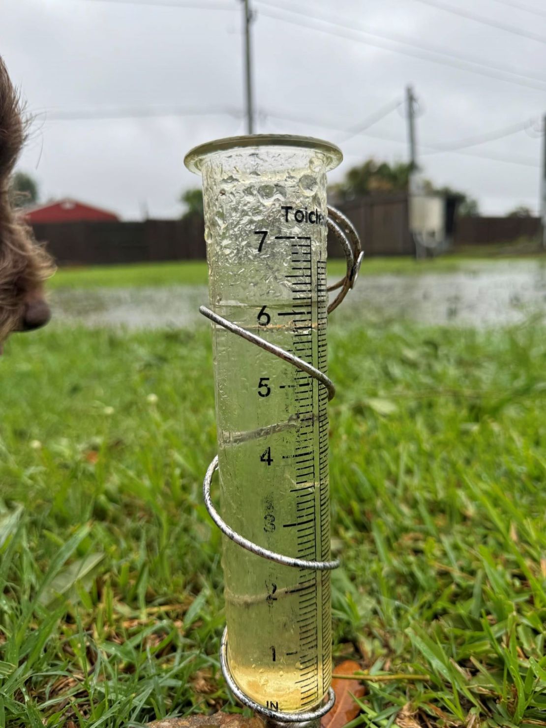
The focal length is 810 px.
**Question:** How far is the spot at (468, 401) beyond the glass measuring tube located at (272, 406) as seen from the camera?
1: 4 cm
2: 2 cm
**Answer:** 1

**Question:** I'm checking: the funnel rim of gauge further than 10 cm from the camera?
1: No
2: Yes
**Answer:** 2

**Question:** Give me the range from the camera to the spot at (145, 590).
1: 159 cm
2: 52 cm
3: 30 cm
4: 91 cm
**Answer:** 3

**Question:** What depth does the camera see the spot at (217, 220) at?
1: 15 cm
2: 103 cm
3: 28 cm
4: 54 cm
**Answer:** 3

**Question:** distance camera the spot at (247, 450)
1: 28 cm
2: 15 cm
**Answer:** 1

